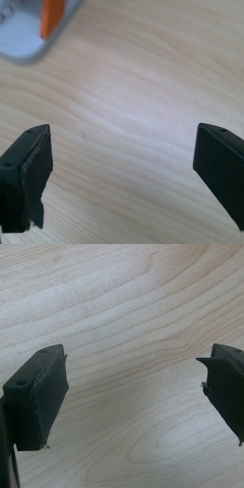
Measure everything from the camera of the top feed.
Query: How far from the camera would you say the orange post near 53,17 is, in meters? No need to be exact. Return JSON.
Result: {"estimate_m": 0.21}
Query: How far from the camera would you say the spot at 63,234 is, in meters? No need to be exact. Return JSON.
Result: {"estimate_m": 0.16}
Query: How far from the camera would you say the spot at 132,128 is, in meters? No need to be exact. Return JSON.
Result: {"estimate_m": 0.20}
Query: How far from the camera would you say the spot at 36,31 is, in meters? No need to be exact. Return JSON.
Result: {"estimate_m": 0.22}
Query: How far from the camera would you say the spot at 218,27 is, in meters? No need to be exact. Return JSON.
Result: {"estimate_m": 0.25}
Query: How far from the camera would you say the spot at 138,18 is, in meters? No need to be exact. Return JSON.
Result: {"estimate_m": 0.25}
